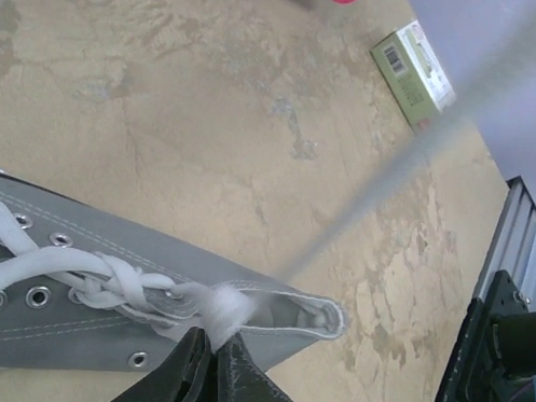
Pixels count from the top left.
<question>I want to know how far the small box is from the camera.
A. 0.32m
B. 0.47m</question>
<answer>B.</answer>
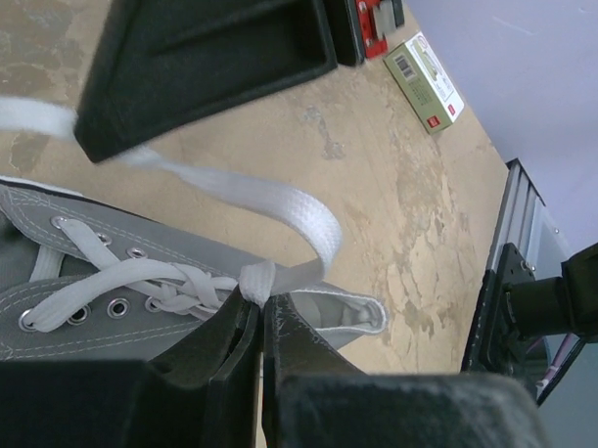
<question>I want to know how far the small box is from the camera.
A. 0.22m
B. 0.33m
C. 0.49m</question>
<answer>C.</answer>
